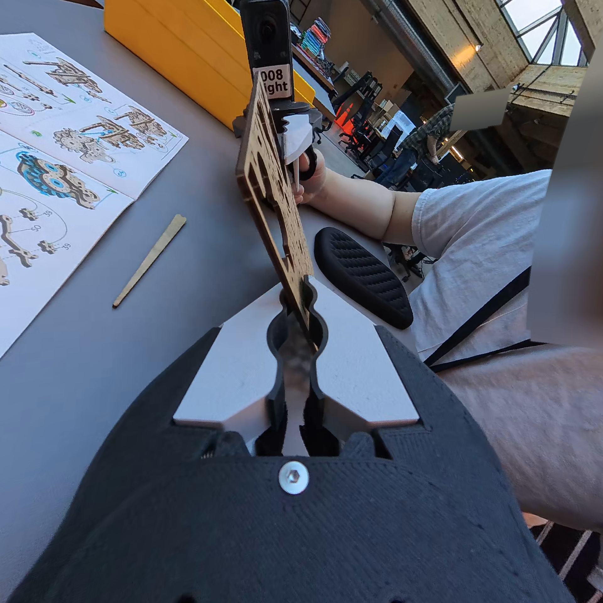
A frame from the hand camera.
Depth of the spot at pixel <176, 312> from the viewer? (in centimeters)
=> 16.3 centimeters
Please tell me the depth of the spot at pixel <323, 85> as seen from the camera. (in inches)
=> 91.2 inches
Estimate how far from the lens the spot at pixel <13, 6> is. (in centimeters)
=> 23.5 centimeters
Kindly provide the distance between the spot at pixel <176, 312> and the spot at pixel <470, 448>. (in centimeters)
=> 16.1 centimeters
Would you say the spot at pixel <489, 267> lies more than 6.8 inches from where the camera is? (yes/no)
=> yes
